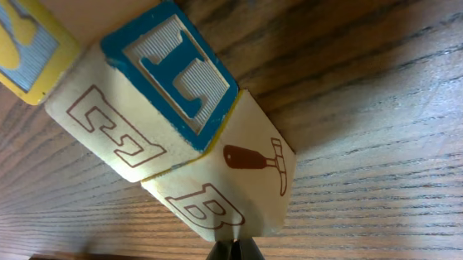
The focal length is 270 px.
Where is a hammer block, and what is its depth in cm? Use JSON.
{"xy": [226, 191], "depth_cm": 6.9}
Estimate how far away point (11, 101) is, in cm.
12.1
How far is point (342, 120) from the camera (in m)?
0.078
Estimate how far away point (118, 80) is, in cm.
5.2
